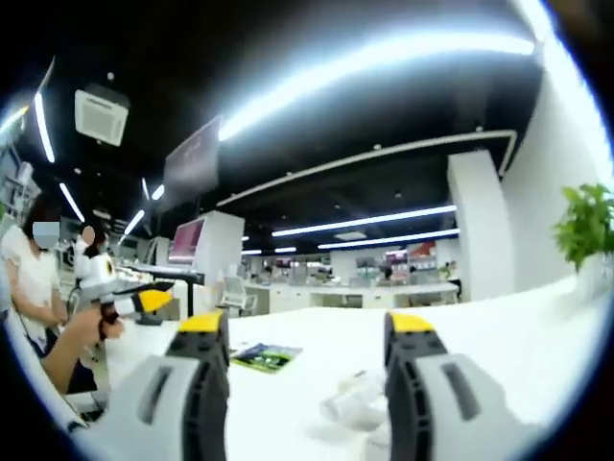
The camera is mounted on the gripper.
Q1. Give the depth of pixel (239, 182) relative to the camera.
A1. 382 centimeters.

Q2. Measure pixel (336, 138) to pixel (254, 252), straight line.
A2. 390 centimeters.

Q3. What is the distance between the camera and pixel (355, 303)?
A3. 310 centimeters.

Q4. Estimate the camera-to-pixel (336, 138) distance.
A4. 264 centimeters.

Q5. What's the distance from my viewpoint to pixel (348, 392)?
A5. 16 centimeters.

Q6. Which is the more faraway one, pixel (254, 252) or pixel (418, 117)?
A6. Pixel (254, 252).

